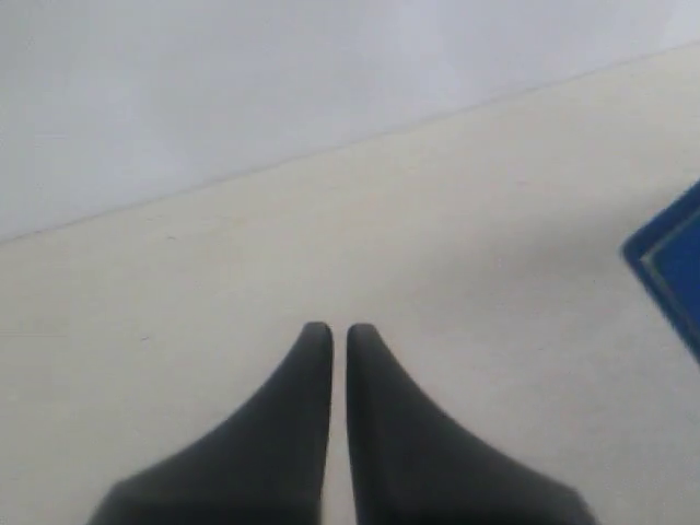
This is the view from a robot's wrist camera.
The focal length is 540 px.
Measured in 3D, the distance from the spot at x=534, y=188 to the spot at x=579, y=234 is 6.5 cm.
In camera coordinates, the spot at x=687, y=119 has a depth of 58.3 cm.
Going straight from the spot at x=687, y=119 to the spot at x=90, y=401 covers 62.5 cm.
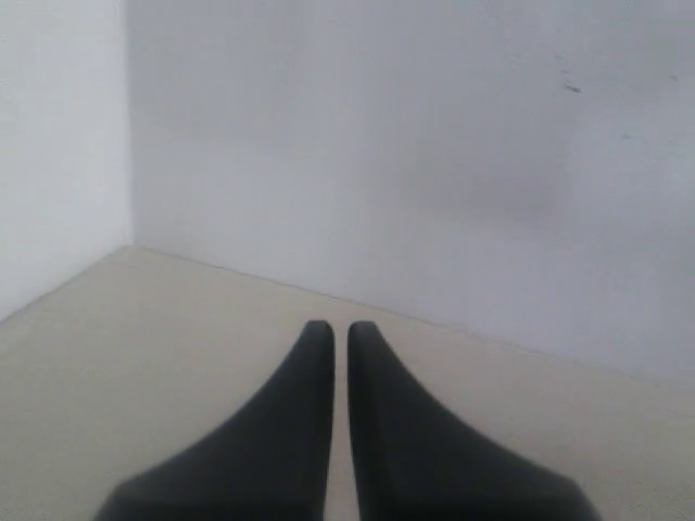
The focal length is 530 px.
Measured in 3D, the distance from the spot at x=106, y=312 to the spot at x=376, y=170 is 35.5 cm.
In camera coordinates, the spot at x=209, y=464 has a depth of 6.0 cm.
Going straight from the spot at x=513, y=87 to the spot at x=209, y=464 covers 61.5 cm.
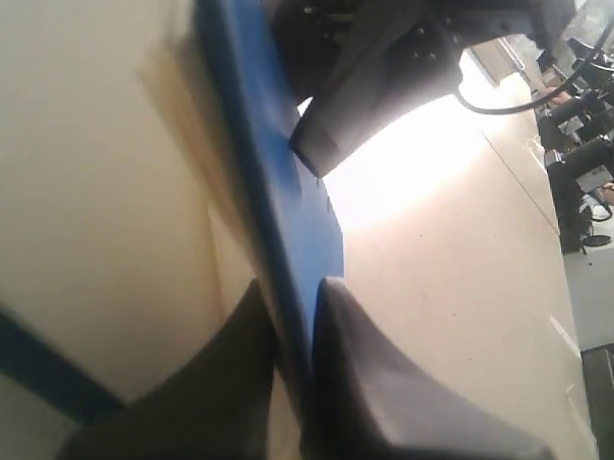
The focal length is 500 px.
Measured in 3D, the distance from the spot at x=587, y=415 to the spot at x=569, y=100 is 153.9 cm.
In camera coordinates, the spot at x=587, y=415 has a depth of 47.2 cm.
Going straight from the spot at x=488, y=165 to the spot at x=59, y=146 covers 62.6 cm.
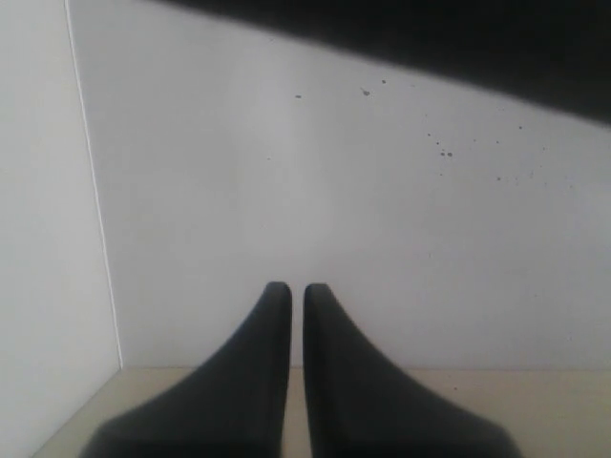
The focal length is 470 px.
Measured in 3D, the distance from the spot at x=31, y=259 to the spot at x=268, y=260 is 31.5 cm.
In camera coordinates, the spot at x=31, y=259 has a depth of 59.7 cm.
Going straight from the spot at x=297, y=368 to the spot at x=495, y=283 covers 64.4 cm.
